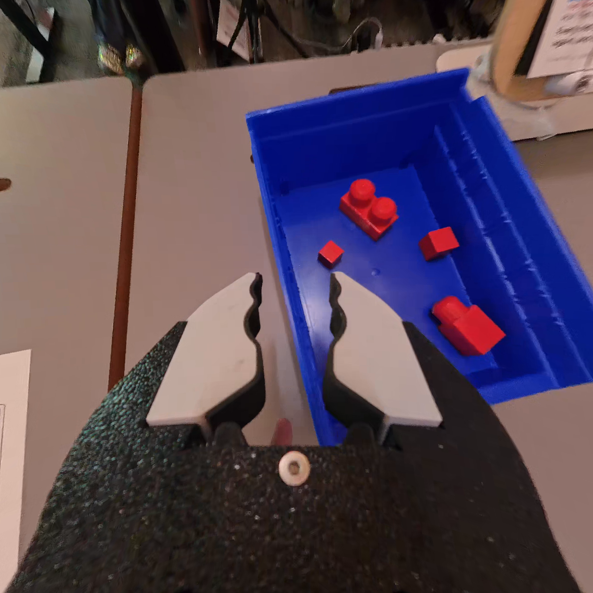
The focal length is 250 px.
The blue box seen at 502,230 or the larger cube seen at 439,243: which one is nearer the camera?
It looks like the blue box is nearer.
Please report the distance between the lens and the one-stud brick seen at 467,326.
The camera is 24.2 centimetres from the one-stud brick seen at 467,326.
Tell me how far into the scene the spot at 429,483 sits, measured from the camera.
I'd say 4.7 centimetres.
From the camera's point of view, which is nearer: the spot at 361,61 or the small cube seen at 330,253?
The small cube seen at 330,253 is nearer.
Estimate depth: the two-stud brick seen at 369,209.
Approximately 28.9 centimetres.
